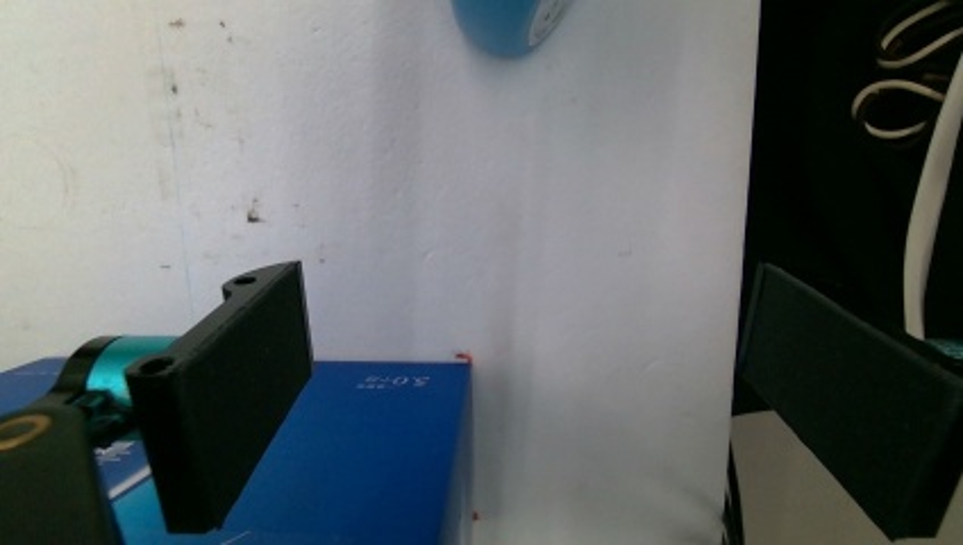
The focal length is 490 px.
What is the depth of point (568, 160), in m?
0.25
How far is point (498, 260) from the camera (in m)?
0.26
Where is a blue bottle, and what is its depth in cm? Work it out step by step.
Location: (507, 26)
Edge pixels: (462, 28), (553, 28)
Apparent size = 553 − 462 = 91 px
True size ≈ 4.2 cm
Distance from the camera = focal length × true size ÷ apparent size = 490 × 4.2 ÷ 91 = 22.6 cm
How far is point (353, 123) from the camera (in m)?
0.25
